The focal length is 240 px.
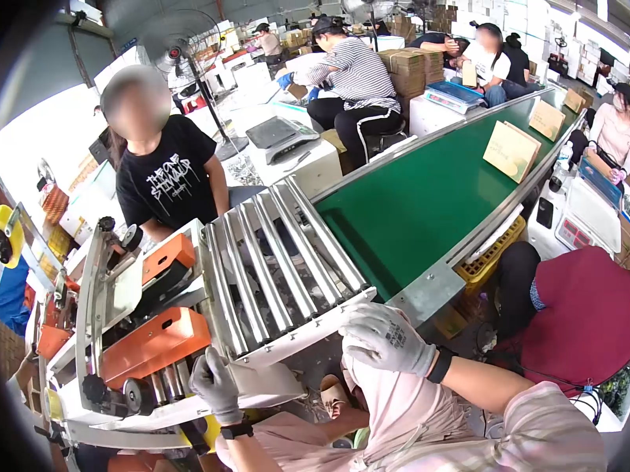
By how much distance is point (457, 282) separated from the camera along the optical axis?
525 millimetres

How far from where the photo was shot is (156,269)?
516 mm

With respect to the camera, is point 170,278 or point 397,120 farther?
point 397,120

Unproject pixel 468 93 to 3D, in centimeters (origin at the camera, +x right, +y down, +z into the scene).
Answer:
(93.1, -92.6, 110.7)

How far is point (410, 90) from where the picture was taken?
139.0cm

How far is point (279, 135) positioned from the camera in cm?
116.6

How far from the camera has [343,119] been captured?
3.508ft

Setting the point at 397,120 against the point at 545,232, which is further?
the point at 397,120

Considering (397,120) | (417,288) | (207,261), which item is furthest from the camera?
(397,120)

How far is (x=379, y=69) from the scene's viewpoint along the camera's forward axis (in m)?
1.091

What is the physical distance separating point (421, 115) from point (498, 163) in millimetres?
845

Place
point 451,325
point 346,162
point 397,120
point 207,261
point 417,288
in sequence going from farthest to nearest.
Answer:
1. point 397,120
2. point 346,162
3. point 451,325
4. point 207,261
5. point 417,288

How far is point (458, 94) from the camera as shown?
1122mm

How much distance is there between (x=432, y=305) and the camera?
0.509 meters

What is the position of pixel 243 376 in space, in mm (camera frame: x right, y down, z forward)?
(-165, 300, 446)

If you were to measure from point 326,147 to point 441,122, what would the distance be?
0.749m

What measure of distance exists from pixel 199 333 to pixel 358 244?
0.471 metres

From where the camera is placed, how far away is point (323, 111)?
1.369m

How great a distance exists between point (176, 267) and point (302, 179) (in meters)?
0.756

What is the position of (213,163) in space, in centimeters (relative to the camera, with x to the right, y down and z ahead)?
(-40.0, -28.0, 85.8)

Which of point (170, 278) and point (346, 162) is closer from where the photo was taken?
point (170, 278)

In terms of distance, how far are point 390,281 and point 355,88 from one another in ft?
3.603

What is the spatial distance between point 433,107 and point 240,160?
1.482m
